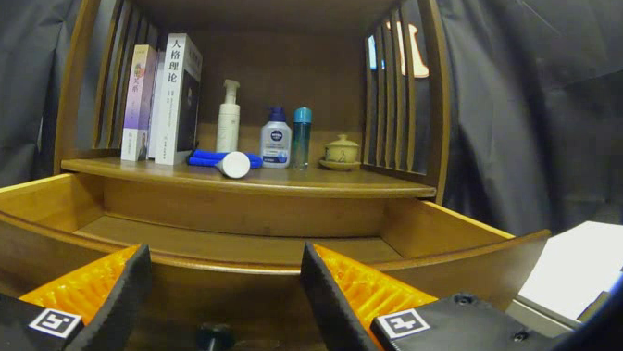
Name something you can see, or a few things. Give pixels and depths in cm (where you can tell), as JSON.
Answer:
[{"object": "drawer", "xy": [226, 247], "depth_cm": 41.5}, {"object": "blue tube", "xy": [221, 159]}, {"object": "wooden cabinet", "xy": [254, 62], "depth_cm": 67.9}, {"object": "slim teal bottle", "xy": [302, 136], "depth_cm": 62.1}, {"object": "white pump bottle", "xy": [229, 118], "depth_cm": 57.7}, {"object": "small lidded pot", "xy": [342, 150], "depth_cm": 63.1}]

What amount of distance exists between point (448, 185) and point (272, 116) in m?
0.988

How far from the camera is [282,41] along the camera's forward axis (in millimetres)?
687

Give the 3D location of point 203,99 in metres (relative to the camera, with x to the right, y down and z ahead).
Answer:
(-0.253, -0.205, 0.663)

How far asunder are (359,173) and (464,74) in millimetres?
1047

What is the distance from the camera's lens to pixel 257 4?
1.668ft

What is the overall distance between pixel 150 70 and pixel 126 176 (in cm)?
25.4

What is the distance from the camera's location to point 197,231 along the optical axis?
0.464 metres

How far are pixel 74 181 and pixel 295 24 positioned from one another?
594 mm

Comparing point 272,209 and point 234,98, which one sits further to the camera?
point 234,98

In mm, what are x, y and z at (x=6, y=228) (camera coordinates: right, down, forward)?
(-192, 54, 121)

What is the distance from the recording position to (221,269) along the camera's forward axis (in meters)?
0.154

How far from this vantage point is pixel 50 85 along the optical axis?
655 millimetres

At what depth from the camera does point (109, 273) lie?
0.348 feet

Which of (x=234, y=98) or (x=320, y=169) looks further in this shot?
(x=320, y=169)

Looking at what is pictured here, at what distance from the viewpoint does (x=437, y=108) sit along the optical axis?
1.345 feet

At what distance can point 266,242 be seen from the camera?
1.525 ft

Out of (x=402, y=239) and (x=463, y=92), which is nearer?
(x=402, y=239)
